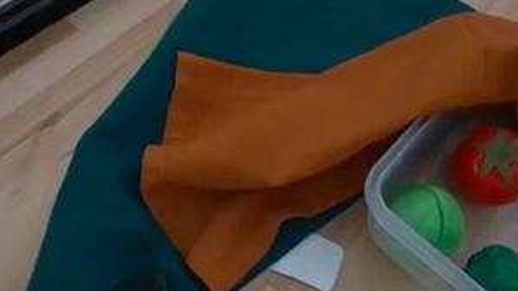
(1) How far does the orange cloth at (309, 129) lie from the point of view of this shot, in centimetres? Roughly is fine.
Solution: 37
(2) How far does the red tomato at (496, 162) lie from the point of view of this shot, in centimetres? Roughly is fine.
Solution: 37
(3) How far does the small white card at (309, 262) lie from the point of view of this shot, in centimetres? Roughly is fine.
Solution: 37
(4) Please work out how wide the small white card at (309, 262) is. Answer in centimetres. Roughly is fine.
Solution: 3
